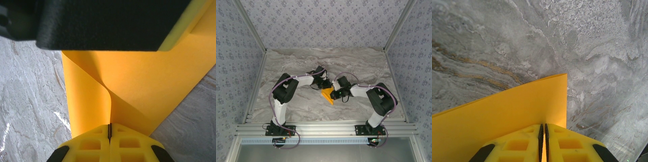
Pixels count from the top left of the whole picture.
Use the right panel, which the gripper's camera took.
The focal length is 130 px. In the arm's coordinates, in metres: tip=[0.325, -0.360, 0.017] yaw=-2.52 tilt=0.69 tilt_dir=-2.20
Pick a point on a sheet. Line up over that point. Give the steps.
Sheet: pixel (509, 111)
Where the gripper would land: (541, 129)
Offset right in the image ≈ -0.022 m
Offset up in the image ≈ 0.022 m
Image right, in the arm's axes = (cos(yaw), sin(yaw)) = (cos(-2.52), sin(-2.52)) = (-0.813, -0.582)
Image up, in the arm's axes = (-sin(yaw), cos(yaw)) = (0.582, -0.813)
Move = offset right × image right + offset up × image up = -0.022 × (-0.813, -0.582) + 0.022 × (0.582, -0.813) = (0.031, -0.005) m
Target = tip + move = (0.325, -0.360) + (0.031, -0.005) = (0.356, -0.365) m
Distance to move = √(0.031² + (-0.005)²) = 0.031 m
Lined up to begin with (within 0.02 m)? 0.031 ≥ 0.02, so no
